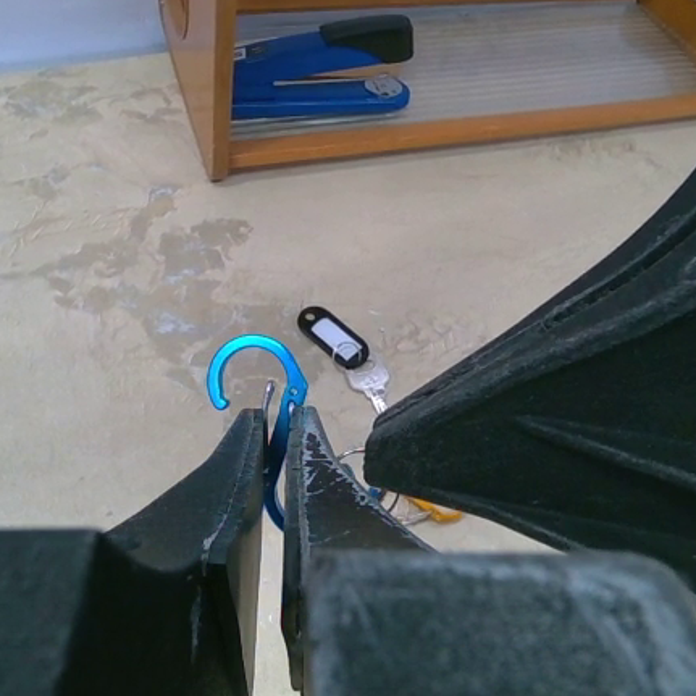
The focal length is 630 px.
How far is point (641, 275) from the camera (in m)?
0.109
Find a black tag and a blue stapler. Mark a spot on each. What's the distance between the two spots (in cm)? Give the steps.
Black tag: pixel (331, 335), depth ≈ 36.8 cm
Blue stapler: pixel (315, 67), depth ≈ 43.5 cm
Gap in the image plane ≈ 18.4 cm
Depth gap = 43.5 - 36.8 = 6.7 cm
Straight-line distance = √(gap in the image plane² + depth gap²) = √(18.4² + 6.7²) = 19.6 cm
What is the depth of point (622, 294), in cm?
10.8
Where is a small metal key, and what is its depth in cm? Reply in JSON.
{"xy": [370, 386], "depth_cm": 35.6}
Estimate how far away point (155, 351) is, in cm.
35.0
